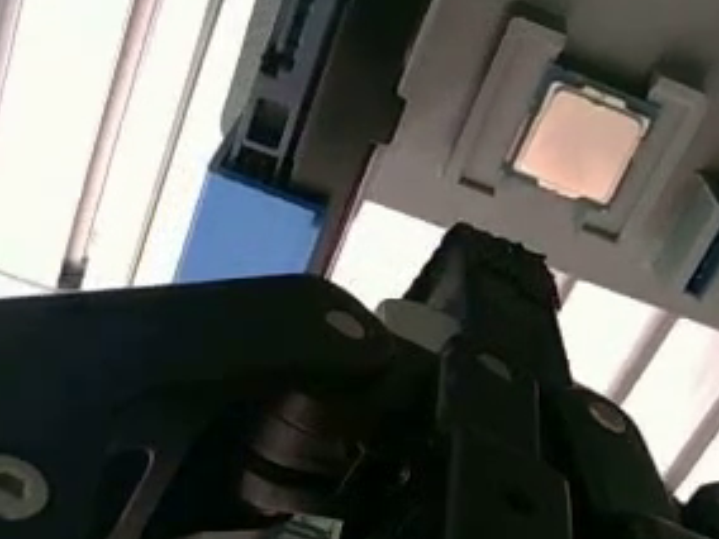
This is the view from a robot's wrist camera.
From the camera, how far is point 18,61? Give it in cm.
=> about 33.1 cm
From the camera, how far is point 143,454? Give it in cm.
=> about 9.3 cm
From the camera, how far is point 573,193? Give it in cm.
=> about 31.4 cm
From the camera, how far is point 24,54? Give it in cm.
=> about 33.0 cm
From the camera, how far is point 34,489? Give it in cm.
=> about 7.4 cm
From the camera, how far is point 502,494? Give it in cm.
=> about 9.0 cm
